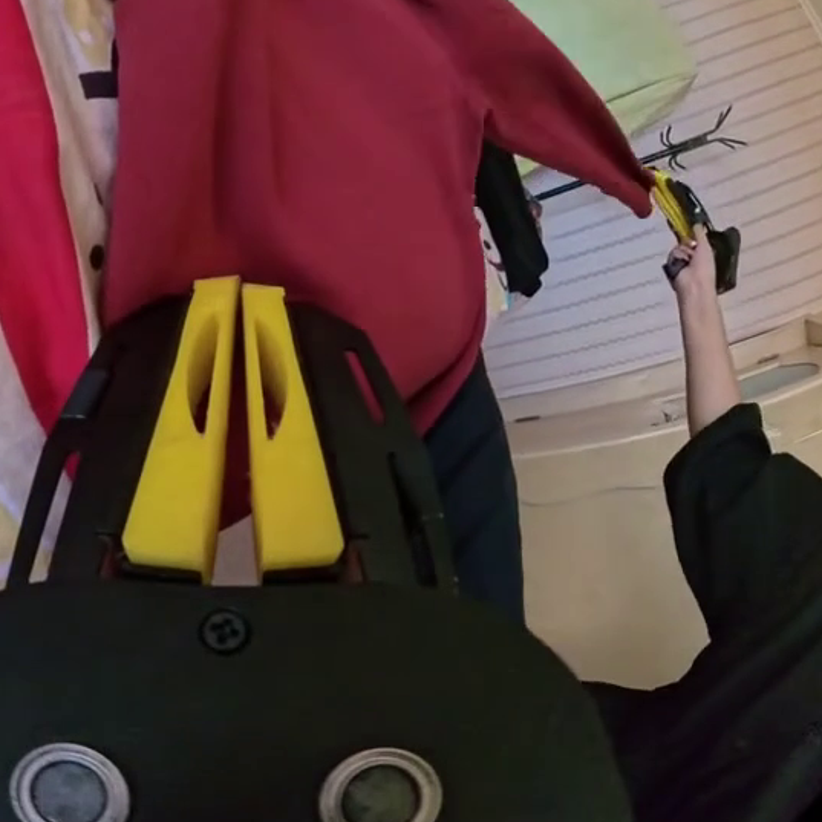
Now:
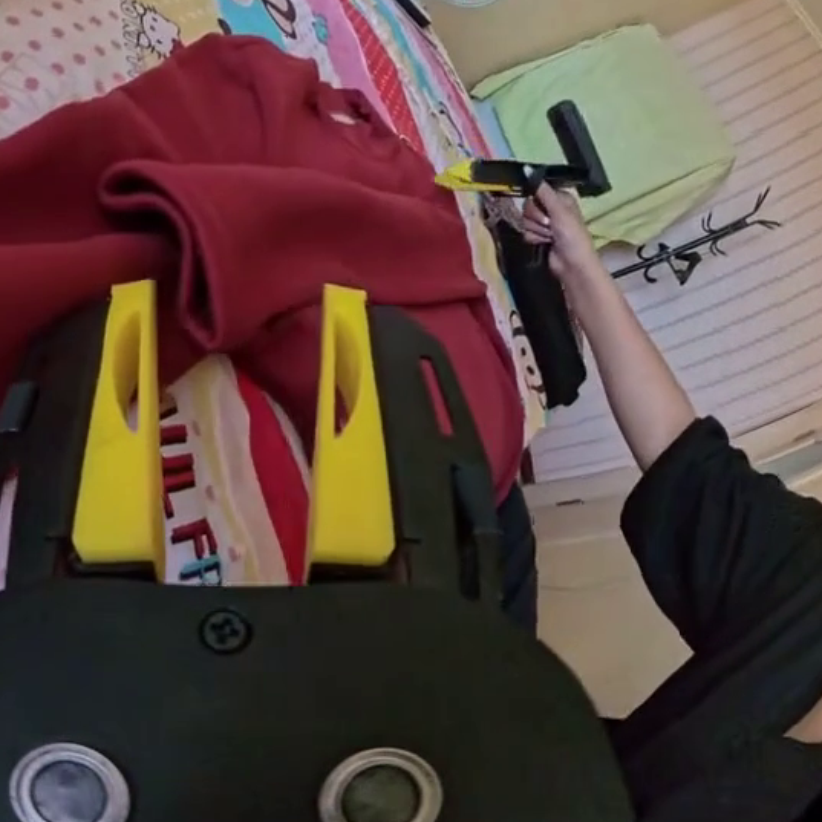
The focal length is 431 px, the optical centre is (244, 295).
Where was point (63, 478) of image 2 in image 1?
on the gripper
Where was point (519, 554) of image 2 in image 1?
[491, 447]
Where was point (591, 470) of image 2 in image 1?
[545, 387]
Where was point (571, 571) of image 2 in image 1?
[539, 485]
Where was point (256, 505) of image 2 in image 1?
out of view
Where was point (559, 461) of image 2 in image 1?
[517, 377]
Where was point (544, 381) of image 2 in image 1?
[503, 260]
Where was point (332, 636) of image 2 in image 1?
on the gripper
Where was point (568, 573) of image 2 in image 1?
[535, 486]
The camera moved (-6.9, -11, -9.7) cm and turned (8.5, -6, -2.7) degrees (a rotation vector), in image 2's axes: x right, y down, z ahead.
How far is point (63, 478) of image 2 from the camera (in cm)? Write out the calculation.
Match in image 1: it moves with the camera, so can't triangulate
Depth ≈ 7.0 cm
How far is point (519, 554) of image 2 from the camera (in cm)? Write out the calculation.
Match in image 1: (491, 447)
Lens distortion: too large to triangulate
Depth ≈ 43.4 cm
